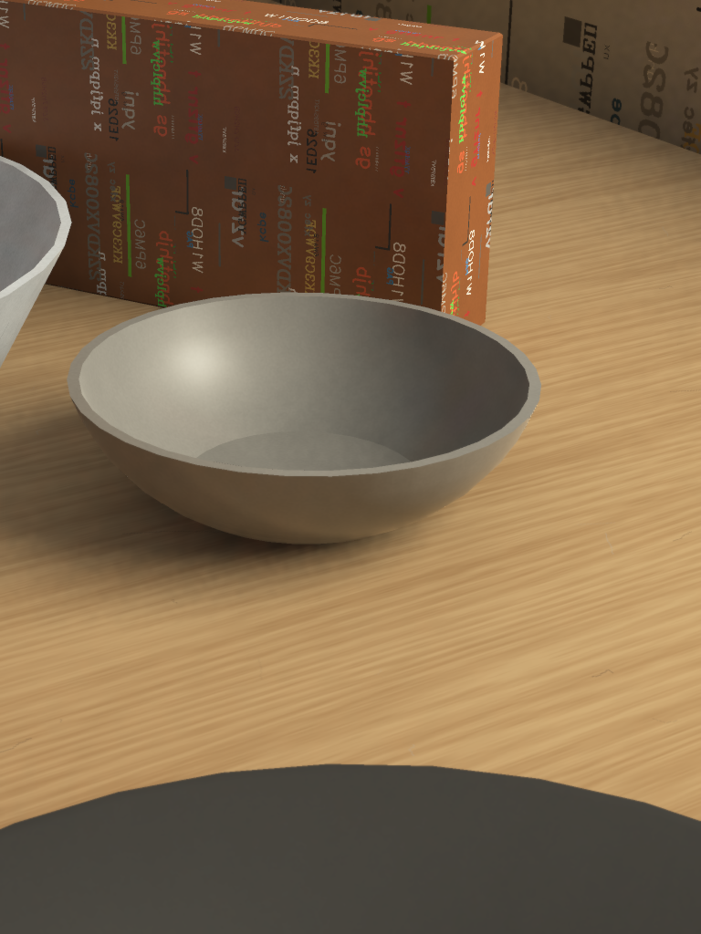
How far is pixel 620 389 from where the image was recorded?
1.835 feet

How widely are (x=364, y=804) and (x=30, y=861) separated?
6.0 centimetres

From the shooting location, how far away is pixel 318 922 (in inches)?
12.48

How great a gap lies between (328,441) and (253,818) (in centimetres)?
19.4

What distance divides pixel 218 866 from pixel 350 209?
286 mm

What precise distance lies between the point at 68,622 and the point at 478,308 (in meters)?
0.218

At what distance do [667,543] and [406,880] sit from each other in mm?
171

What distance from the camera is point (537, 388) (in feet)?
1.540

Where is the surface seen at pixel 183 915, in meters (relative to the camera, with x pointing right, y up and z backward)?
(-0.028, -0.076, -0.314)

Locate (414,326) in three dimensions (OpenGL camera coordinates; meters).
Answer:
(0.018, 0.039, -0.518)

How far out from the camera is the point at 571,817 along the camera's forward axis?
0.329m

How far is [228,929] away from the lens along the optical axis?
31.4 centimetres

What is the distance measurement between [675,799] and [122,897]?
0.386 ft

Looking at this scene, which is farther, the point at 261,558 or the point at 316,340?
the point at 316,340

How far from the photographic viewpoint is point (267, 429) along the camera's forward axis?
0.515 meters

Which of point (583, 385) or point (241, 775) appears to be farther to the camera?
point (583, 385)

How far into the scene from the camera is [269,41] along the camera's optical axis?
1.824ft

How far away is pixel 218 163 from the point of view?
22.82 inches

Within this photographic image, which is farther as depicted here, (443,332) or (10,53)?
(10,53)

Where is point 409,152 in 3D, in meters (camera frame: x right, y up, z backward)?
(0.017, 0.093, -0.550)

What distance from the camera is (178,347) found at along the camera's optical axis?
1.682ft

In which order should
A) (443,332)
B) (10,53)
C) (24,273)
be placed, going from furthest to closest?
(10,53), (24,273), (443,332)

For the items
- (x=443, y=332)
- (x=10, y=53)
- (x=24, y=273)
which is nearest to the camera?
(x=443, y=332)
